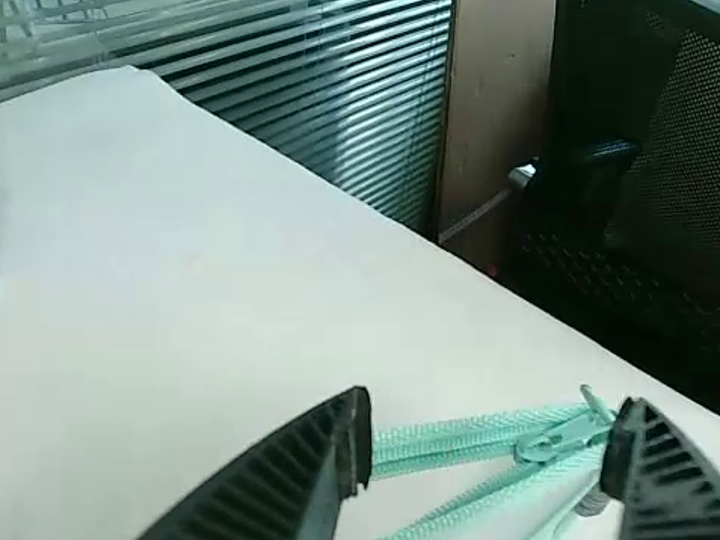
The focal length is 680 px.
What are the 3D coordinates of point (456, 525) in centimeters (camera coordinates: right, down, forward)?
(5.6, 14.8, 38.6)

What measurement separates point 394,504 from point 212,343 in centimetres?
17.0

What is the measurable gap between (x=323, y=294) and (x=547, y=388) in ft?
0.592

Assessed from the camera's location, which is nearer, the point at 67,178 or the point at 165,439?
the point at 165,439

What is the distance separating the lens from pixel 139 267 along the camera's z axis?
52.4 centimetres

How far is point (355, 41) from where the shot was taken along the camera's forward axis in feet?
3.478

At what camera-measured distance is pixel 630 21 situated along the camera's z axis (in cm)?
68.5

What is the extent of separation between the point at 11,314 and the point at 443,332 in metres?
0.296

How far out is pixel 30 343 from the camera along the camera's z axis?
1.506 feet

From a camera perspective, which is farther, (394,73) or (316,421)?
(394,73)

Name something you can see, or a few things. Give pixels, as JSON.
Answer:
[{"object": "mint zip", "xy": [446, 445]}]

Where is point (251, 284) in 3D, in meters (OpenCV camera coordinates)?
(-0.082, 0.011, 0.523)

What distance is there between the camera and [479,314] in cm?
52.5

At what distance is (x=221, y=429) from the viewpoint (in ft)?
1.382

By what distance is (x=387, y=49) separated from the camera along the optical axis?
1.123 m

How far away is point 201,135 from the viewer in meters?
0.672

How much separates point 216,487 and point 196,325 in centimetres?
39.5

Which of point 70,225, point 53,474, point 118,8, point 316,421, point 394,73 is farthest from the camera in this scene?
point 394,73
